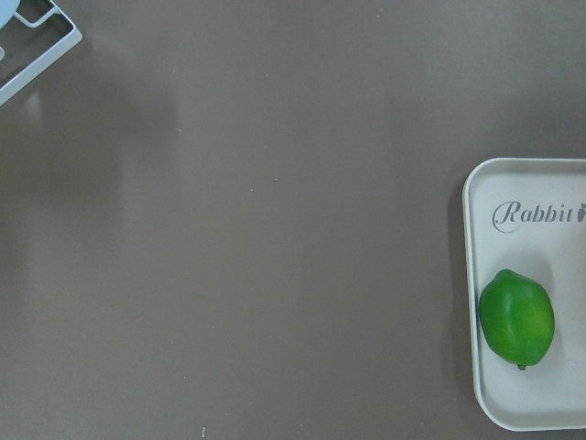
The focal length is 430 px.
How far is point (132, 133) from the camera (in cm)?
35.3
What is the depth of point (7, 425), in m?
0.32
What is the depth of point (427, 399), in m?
0.34
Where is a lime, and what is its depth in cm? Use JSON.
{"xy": [515, 311], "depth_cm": 31.0}
